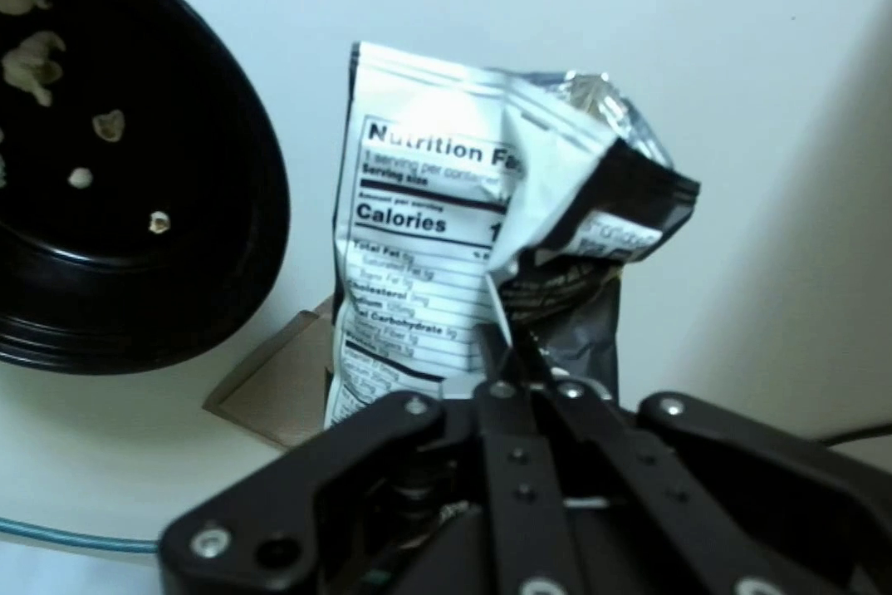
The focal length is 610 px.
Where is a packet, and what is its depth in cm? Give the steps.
Pixel: (503, 200)
Opposite edges: (334, 232), (621, 264)
Span in the image = sqrt((621 - 334)^2 + (264 - 232)^2) = 289 px
Physical span ≈ 7.2 cm
Distance from the camera = focal length * physical span / span in the image = 610 * 7.2 / 289 = 15.2 cm
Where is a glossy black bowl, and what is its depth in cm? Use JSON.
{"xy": [27, 268], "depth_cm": 27.6}
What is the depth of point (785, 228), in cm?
28.7
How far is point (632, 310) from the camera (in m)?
0.318
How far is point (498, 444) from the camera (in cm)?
10.1
